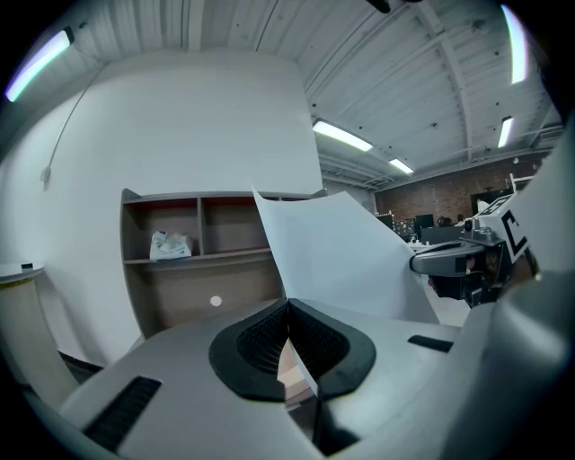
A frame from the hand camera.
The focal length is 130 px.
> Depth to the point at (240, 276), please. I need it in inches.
23.0 in or so.
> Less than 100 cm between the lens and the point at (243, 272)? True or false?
true
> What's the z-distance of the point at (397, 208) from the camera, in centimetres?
Estimated at 381.6 cm.
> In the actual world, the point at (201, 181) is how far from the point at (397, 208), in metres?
About 5.324 m, straight-line.
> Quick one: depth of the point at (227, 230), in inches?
Its depth is about 22.6 in.
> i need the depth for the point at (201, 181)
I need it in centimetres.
It's about 54.0 cm away.
